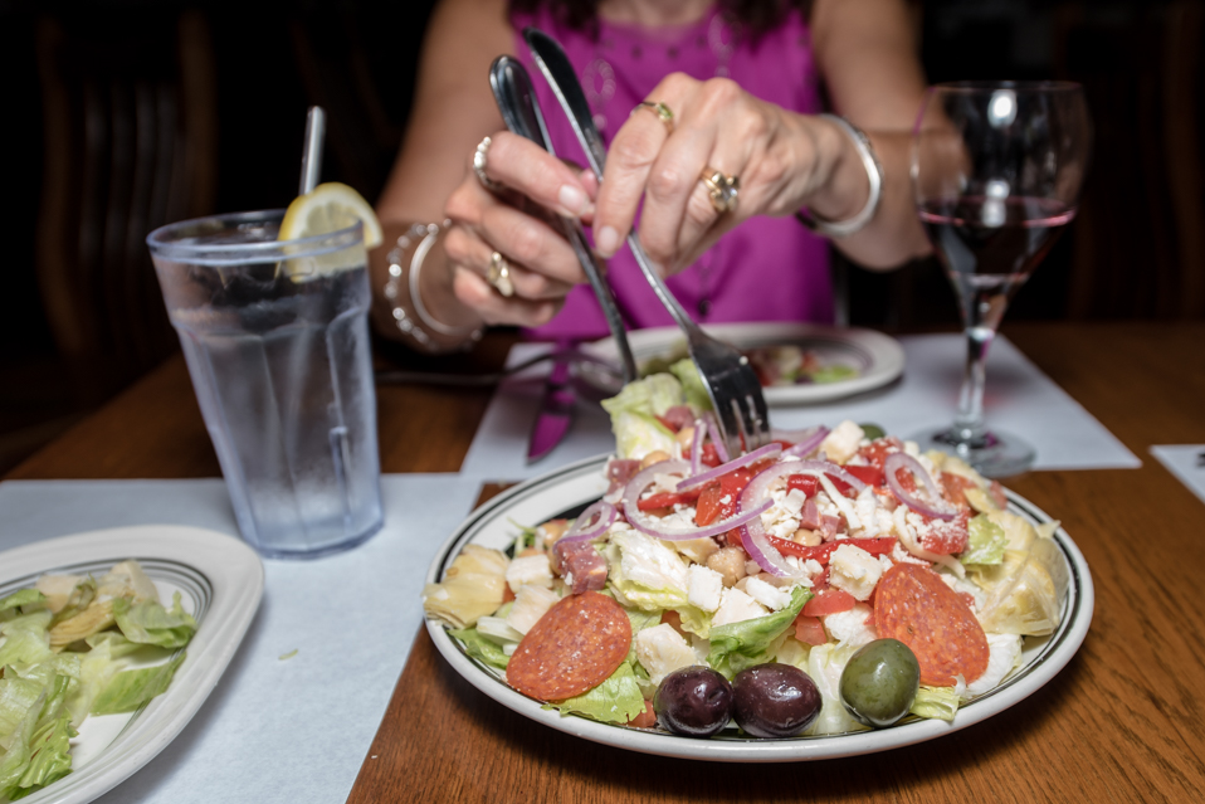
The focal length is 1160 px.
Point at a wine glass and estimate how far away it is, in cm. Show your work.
Position in the image: (994, 217)
Opposite edges: (975, 467), (1005, 81)
Span in pixels = √((1005 − 975)² + (467 − 81)²) = 387 px
True span ≈ 18.7 cm
Depth = focal length × true span ÷ span in pixels = 1160 × 18.7 ÷ 387 = 56.1 cm
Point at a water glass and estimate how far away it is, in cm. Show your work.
Position in the image: (279, 374)
Opposite edges: (234, 214), (331, 551)
Span in pixels = √((331 − 234)² + (551 − 214)²) = 351 px
True span ≈ 15.0 cm
Depth = focal length × true span ÷ span in pixels = 1160 × 15.0 ÷ 351 = 49.6 cm
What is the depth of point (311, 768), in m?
0.38
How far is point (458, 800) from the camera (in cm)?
36.6
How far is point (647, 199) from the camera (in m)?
0.53
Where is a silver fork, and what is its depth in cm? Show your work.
Position in the image: (702, 347)
Opposite edges: (530, 28), (760, 444)
Span in pixels = √((760 − 530)² + (444 − 28)²) = 475 px
True span ≈ 21.0 cm
Depth = focal length × true span ÷ span in pixels = 1160 × 21.0 ÷ 475 = 51.3 cm
